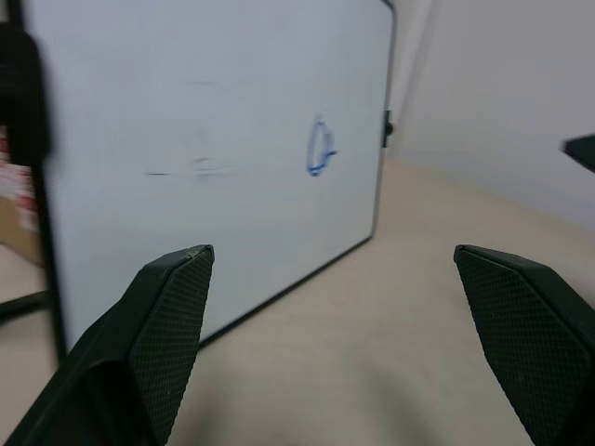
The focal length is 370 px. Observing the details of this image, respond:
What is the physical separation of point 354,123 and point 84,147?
0.19 metres

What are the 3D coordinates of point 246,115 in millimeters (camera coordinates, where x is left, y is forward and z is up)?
(24, 170, 51)

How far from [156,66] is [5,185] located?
0.15m

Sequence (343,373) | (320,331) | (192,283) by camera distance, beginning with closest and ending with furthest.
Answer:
(192,283) < (343,373) < (320,331)

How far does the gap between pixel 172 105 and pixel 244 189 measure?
0.182 feet

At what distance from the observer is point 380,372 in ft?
0.61

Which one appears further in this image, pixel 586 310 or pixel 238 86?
pixel 238 86

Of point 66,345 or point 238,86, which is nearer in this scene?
point 66,345

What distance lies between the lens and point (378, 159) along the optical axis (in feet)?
1.02

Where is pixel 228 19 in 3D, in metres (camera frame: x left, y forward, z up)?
(0.029, 0.150, 0.085)

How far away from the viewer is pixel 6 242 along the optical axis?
232mm

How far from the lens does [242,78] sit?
0.536ft

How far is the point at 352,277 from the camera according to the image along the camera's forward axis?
0.27m

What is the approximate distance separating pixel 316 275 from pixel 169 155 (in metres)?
0.15

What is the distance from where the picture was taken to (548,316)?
6.6 cm

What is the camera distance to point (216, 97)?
0.500ft

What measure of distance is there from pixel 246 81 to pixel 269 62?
0.02m

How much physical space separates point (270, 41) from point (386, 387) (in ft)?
0.58

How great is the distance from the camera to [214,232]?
16.7 cm

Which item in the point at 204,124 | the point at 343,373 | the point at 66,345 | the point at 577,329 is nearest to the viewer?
the point at 577,329

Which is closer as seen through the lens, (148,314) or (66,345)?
(148,314)

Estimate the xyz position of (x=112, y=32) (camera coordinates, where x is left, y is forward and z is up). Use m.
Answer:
(0.058, 0.112, 0.060)

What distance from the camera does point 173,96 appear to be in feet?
0.44
